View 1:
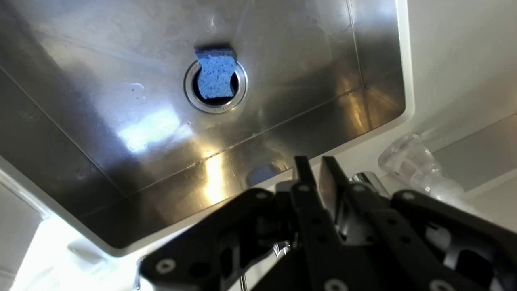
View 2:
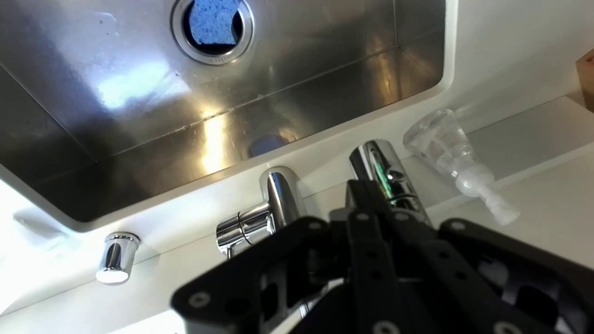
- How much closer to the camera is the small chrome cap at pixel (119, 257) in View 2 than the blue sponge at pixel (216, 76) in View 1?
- 82 mm
